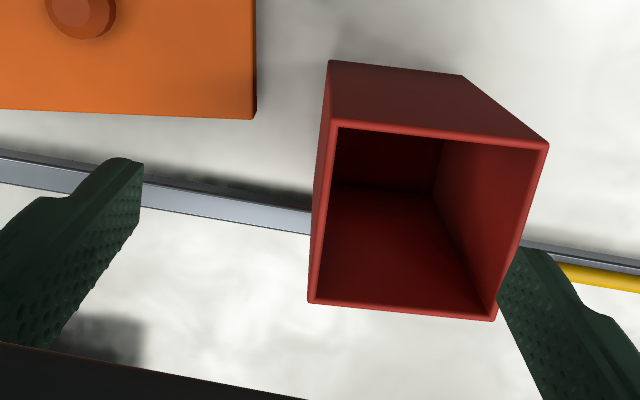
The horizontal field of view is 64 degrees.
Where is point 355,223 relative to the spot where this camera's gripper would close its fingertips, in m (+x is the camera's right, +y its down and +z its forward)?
(0.014, 0.001, 0.085)

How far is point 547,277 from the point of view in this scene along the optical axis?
0.138 meters

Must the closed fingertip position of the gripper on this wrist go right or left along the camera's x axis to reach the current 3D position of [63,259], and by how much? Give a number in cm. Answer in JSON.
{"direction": "left", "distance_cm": 5.3}

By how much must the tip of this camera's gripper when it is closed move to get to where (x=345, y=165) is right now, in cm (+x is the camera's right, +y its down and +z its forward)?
(1.1, -2.8, 12.1)

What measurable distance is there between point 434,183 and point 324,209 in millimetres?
127

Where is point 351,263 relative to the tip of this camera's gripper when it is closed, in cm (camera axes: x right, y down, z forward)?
(1.0, 1.5, 5.2)

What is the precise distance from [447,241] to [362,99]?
0.086 metres

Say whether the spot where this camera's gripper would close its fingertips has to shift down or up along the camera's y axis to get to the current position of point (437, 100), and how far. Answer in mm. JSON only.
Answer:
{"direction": "up", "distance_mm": 47}

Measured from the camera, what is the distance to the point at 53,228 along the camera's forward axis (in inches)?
4.12

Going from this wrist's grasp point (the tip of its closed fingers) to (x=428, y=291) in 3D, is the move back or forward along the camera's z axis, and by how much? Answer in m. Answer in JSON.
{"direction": "forward", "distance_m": 0.040}

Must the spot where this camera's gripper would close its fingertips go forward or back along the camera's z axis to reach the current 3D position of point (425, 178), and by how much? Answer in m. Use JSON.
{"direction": "forward", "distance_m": 0.123}

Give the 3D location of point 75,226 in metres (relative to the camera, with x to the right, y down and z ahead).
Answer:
(-0.052, 0.006, 0.109)

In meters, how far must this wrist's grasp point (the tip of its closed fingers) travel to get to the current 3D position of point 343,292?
0.041

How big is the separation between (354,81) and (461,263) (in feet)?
0.286

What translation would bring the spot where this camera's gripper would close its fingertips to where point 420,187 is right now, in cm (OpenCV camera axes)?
(5.2, -1.7, 12.6)

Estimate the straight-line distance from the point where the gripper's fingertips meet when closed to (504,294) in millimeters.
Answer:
56

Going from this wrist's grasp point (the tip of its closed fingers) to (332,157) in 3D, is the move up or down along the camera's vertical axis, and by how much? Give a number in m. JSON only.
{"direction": "up", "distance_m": 0.023}

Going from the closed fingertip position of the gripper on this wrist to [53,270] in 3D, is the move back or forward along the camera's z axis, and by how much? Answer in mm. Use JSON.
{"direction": "back", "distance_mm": 55}

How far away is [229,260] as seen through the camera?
0.301 meters

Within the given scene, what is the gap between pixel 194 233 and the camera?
11.58 inches
